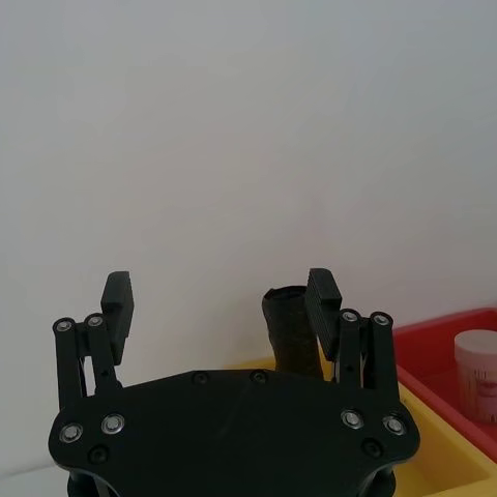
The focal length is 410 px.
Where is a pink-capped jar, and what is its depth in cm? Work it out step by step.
Pixel: (484, 351)
Opposite edges: (484, 330), (484, 421)
Size in the image = 421 - 330 = 91 px
Actual size ~ 9.2 cm
Depth = focal length * actual size / size in the image = 410 * 9.2 / 91 = 41.5 cm
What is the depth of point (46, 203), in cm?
40.0
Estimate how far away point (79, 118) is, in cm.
39.3
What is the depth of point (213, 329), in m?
0.447
